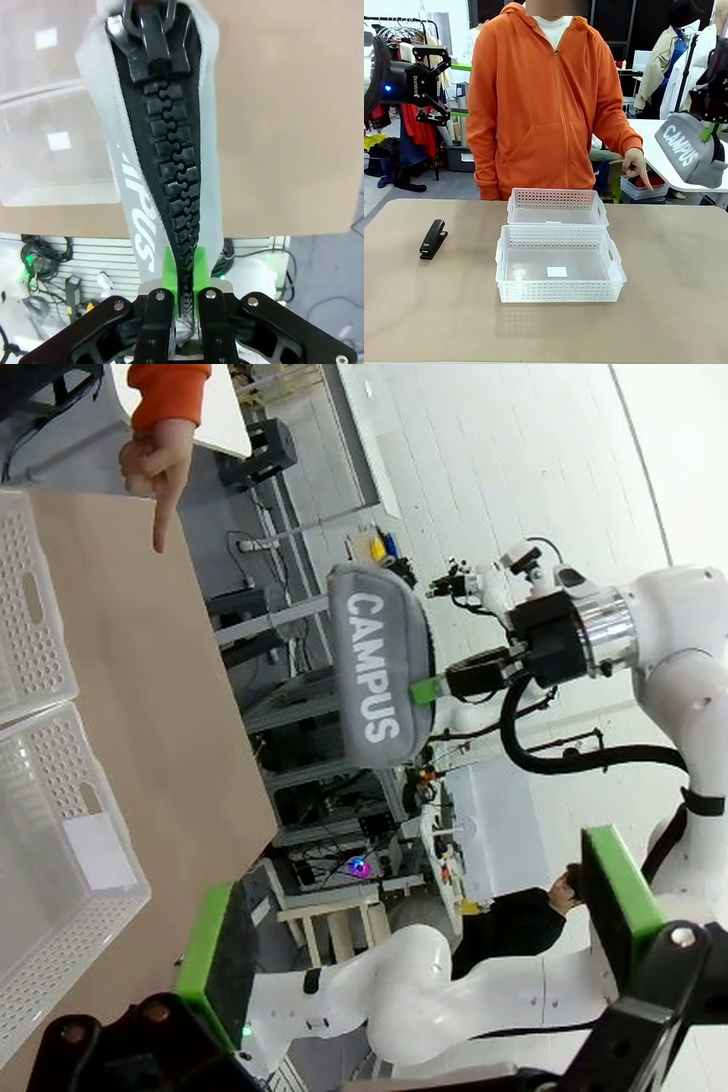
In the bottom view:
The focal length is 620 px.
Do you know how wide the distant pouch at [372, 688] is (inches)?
4.0
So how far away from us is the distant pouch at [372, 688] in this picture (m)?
0.612
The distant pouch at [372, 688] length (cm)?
20.6
